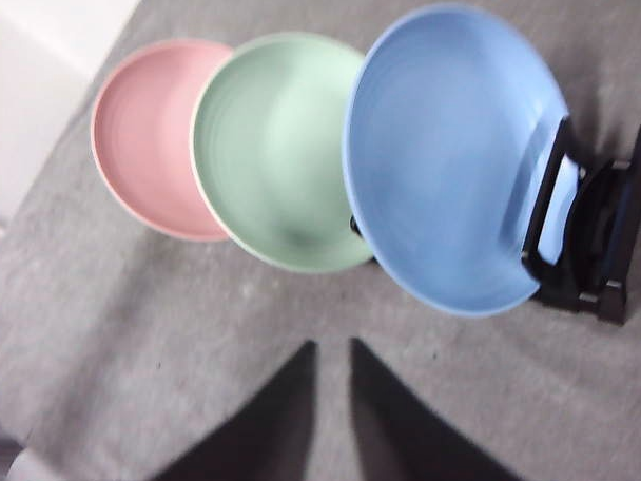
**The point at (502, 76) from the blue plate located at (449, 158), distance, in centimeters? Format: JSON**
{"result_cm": 7.6}

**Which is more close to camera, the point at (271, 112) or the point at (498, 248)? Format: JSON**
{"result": "point at (498, 248)"}

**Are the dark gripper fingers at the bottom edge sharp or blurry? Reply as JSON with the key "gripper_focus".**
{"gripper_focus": "blurry"}

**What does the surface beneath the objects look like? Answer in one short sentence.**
It is a plain, mottled grey surface.

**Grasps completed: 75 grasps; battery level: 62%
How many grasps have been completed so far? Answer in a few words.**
75 grasps

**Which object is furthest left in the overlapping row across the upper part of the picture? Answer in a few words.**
A pink round plate

